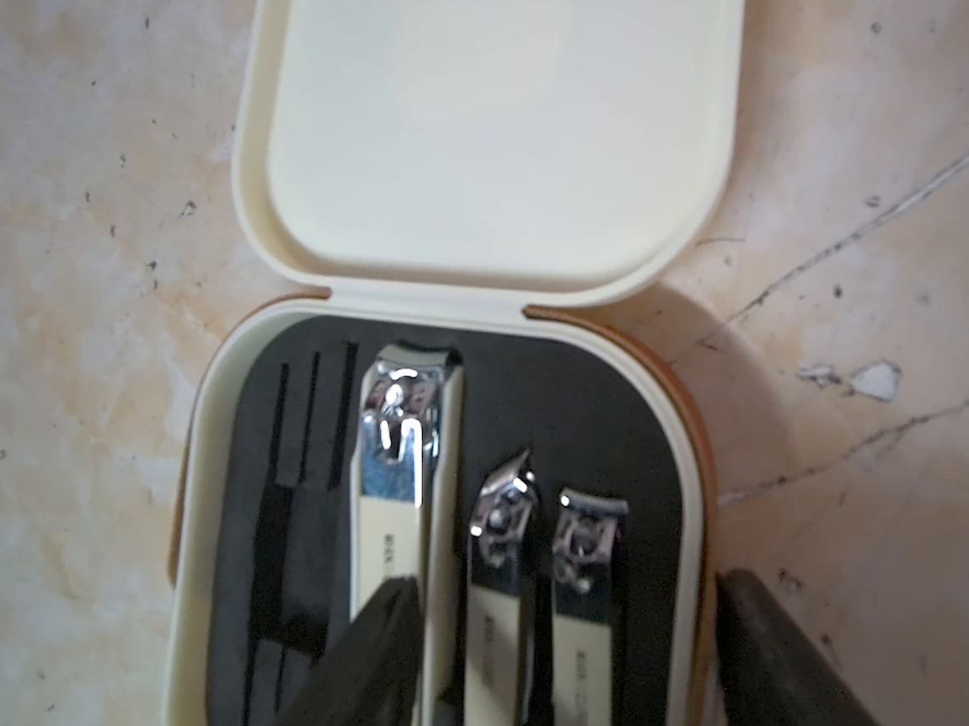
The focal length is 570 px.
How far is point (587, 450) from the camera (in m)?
0.099
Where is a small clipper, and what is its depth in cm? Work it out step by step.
Location: (586, 554)
Opposite edges: (552, 652), (613, 655)
Apparent size = sqrt((613 - 552)^2 + (655 - 652)^2) = 61 px
Real size ≈ 1.1 cm
Depth = focal length * real size / apparent size = 570 * 1.1 / 61 = 10.3 cm
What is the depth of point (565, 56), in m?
0.115
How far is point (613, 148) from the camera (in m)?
0.111
